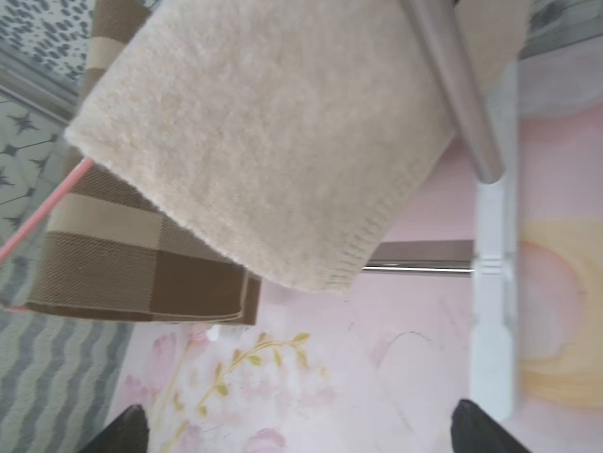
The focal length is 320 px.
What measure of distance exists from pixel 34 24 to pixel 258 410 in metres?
0.69

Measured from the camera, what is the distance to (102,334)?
0.72 meters

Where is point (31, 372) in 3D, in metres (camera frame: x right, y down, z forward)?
(-0.536, 0.271, 0.618)

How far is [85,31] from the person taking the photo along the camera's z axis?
1.766 ft

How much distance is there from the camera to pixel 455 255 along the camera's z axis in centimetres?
35.4

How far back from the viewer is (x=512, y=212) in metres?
0.31

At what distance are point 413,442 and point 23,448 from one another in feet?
2.44

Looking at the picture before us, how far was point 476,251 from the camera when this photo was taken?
30.5cm

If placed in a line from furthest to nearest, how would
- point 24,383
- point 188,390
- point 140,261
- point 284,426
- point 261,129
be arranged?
point 24,383 → point 188,390 → point 284,426 → point 140,261 → point 261,129

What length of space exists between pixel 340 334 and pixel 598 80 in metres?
0.37

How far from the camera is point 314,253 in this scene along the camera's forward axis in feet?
0.80

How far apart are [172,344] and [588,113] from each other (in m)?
0.68

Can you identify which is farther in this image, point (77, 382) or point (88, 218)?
point (77, 382)

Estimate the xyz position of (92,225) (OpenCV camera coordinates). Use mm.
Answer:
(-153, 0, 233)

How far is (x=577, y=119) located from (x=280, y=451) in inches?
18.83

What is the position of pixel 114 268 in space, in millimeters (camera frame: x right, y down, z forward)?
(-144, 31, 244)

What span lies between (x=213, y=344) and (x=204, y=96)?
1.498ft

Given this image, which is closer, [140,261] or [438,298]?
[140,261]

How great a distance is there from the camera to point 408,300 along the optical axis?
1.208 ft

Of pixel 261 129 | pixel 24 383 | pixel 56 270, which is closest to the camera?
pixel 261 129

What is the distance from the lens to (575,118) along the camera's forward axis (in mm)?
331

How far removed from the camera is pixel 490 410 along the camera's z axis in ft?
0.83

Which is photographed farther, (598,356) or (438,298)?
(438,298)
